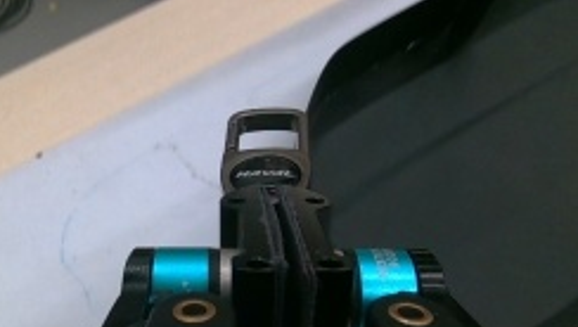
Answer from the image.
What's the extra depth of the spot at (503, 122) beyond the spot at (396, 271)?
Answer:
184 millimeters
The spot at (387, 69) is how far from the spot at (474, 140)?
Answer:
56 millimeters
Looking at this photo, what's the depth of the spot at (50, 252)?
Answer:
215 millimeters
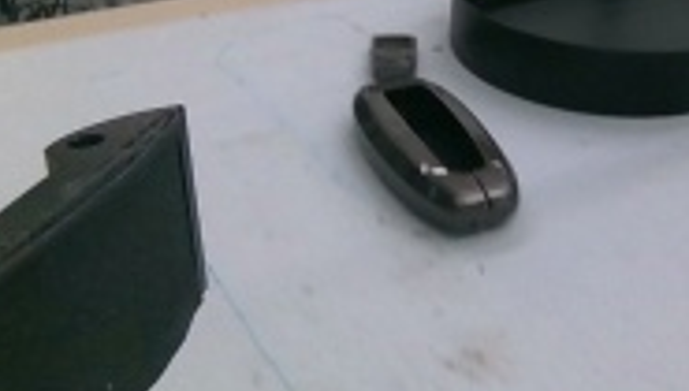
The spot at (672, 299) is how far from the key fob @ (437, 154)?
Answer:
90 millimeters
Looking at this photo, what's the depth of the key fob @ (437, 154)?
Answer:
273 millimeters
